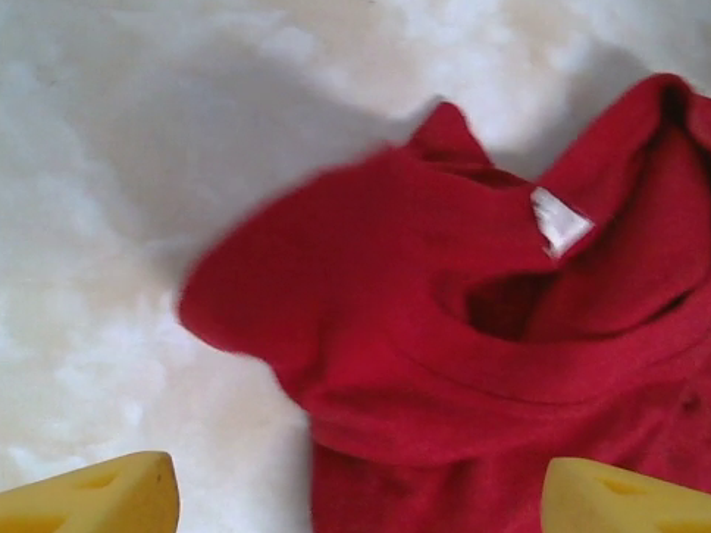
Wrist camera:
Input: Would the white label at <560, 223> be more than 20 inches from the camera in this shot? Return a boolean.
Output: false
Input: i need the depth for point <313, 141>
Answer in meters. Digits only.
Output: 0.213
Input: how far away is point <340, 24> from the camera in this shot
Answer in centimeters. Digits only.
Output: 22.2
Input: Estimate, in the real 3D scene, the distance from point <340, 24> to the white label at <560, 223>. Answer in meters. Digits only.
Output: 0.112
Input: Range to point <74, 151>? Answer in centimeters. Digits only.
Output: 18.3
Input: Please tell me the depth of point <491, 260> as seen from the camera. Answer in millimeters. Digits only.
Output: 196
